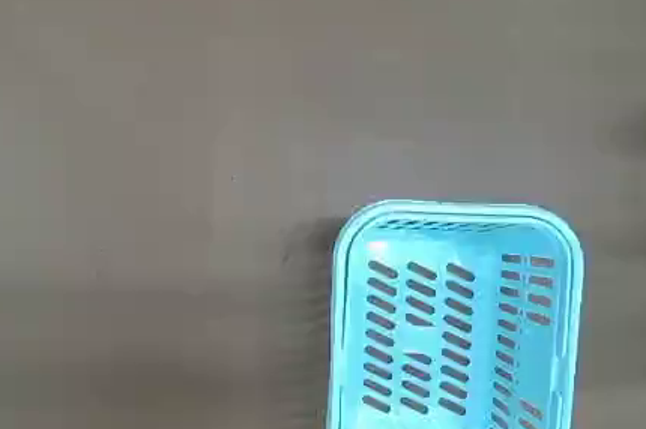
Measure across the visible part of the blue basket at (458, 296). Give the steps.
True size: about 19.7 cm
Edges: (332, 363), (573, 372)
Size in the image = sqrt((573 - 332)^2 + (372 - 363)^2) = 241 px
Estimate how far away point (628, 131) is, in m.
0.60
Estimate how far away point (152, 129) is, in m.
0.60
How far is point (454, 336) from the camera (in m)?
0.62
